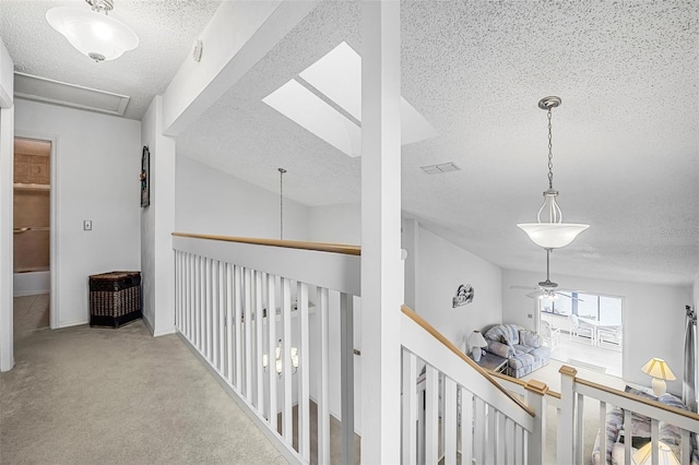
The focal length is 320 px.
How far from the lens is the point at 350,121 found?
336 centimetres

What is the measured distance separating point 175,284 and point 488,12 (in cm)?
318

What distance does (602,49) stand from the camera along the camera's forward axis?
5.30 ft

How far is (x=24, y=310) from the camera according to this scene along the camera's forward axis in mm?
3896

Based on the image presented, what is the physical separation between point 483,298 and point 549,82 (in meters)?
6.60

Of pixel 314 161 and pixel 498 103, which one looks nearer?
pixel 498 103

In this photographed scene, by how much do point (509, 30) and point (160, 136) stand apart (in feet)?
9.80

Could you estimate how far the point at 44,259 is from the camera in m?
5.14

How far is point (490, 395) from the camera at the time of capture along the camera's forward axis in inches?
60.4

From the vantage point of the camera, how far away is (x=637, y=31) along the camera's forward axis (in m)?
1.49

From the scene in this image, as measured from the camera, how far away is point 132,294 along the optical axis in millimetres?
3365

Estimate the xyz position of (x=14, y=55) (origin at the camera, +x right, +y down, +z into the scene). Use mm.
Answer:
(-2499, -1325, 2373)

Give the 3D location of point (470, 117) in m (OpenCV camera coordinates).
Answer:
(0.89, -0.85, 2.34)

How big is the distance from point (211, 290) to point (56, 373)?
1.26 meters

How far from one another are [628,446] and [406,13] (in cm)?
295

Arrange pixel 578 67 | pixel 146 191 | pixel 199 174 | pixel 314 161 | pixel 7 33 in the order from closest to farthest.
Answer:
pixel 578 67 < pixel 7 33 < pixel 146 191 < pixel 314 161 < pixel 199 174

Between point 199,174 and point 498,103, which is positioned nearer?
point 498,103

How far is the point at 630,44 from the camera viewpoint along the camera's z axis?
1.55 meters

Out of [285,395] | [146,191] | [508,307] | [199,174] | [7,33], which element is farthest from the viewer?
[508,307]

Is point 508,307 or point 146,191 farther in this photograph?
point 508,307

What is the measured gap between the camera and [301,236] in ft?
20.2

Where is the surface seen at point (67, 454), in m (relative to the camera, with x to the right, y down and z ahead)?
(-1.33, 1.05, 1.50)

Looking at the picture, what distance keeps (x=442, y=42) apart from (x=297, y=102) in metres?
1.70
